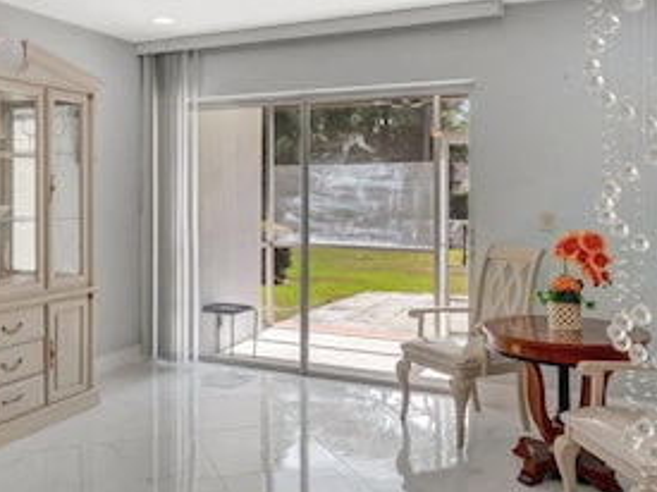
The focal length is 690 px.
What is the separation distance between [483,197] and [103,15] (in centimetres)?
283

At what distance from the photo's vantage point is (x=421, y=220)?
16.1ft

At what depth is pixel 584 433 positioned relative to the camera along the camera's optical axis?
2.84m

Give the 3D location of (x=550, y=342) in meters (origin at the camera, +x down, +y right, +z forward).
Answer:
(0.41, 0.96, 3.15)

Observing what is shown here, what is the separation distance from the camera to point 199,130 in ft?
17.7

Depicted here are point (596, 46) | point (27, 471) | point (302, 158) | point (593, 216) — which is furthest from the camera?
point (302, 158)

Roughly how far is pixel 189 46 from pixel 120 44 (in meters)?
0.57

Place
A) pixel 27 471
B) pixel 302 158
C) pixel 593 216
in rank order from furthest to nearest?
1. pixel 302 158
2. pixel 593 216
3. pixel 27 471

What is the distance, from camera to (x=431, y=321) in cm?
502

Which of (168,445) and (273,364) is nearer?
(168,445)

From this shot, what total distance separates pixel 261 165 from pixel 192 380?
1.69 m

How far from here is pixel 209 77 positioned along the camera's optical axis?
5269 millimetres

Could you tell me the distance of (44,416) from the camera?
396 cm

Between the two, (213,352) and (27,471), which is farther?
(213,352)

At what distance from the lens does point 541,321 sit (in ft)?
12.0

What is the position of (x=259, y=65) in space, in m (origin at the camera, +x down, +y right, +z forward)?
(-1.39, -0.54, 5.12)

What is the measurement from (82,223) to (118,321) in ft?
3.92

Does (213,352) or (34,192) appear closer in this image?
(34,192)

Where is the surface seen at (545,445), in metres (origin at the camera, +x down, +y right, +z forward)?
(0.96, 1.05, 3.56)

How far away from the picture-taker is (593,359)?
3.05m

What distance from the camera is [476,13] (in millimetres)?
4316

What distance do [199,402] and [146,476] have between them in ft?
3.86

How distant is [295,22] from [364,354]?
2.51m
